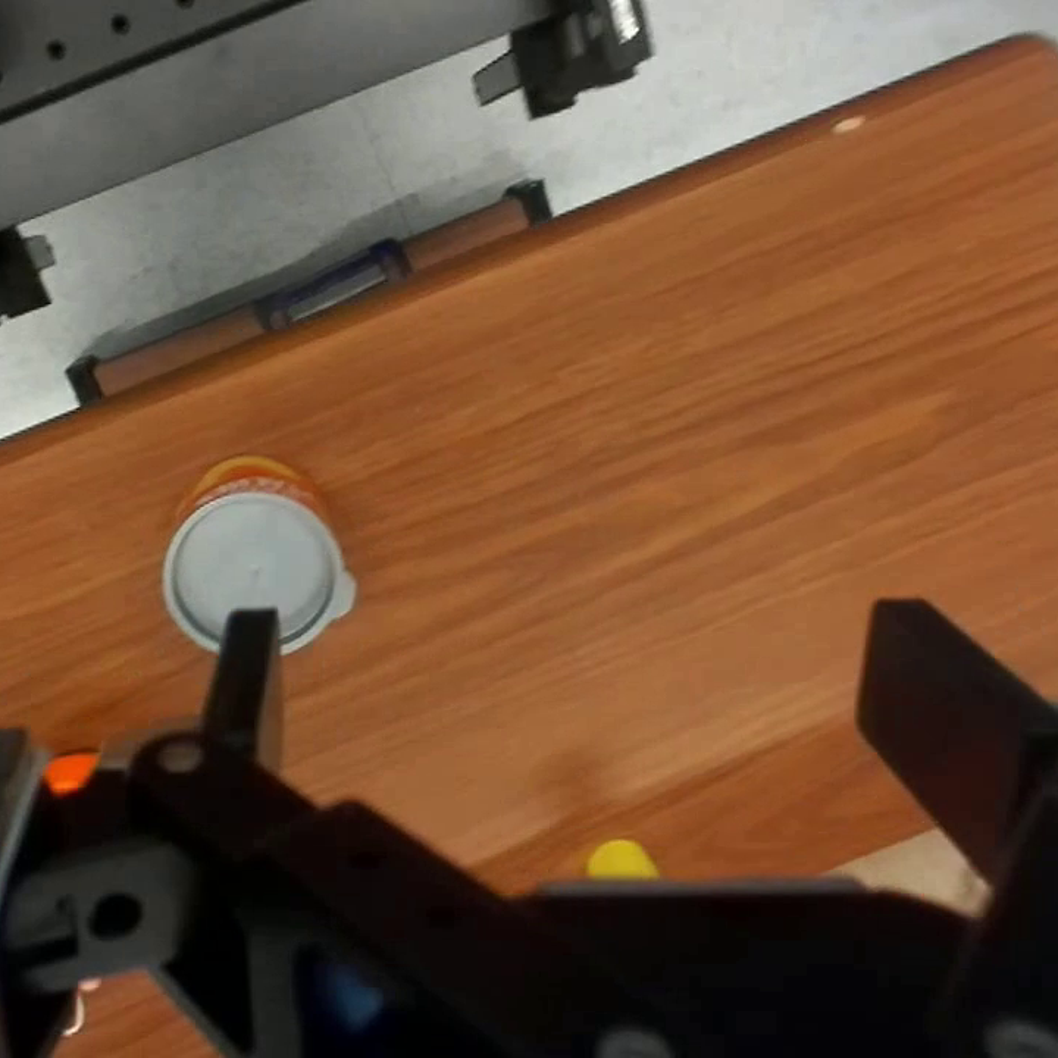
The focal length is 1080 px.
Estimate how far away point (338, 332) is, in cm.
42.4
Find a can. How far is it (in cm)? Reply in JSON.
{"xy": [256, 560], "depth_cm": 38.6}
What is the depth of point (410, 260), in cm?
106.5
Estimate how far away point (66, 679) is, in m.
0.45
